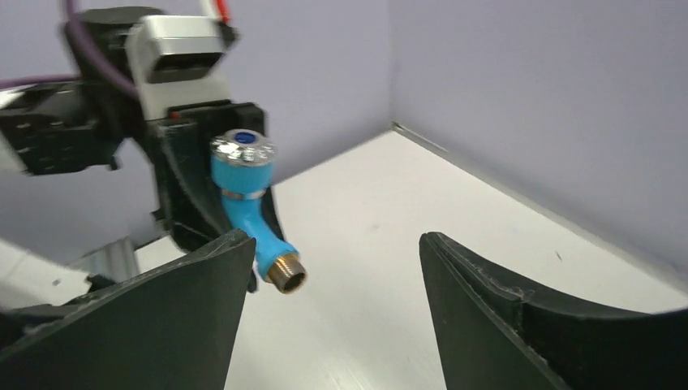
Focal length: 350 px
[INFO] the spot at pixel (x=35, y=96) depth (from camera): 0.286 m
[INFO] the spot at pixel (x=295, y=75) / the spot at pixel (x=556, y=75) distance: 0.511 m
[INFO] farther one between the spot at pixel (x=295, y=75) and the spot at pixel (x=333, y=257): the spot at pixel (x=295, y=75)
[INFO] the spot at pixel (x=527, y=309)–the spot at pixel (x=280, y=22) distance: 0.758 m
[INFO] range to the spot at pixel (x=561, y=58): 0.556 m
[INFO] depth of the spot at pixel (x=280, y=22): 0.709 m
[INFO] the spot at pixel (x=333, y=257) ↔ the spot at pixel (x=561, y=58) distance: 0.508 m
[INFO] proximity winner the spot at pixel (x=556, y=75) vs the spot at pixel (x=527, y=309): the spot at pixel (x=527, y=309)
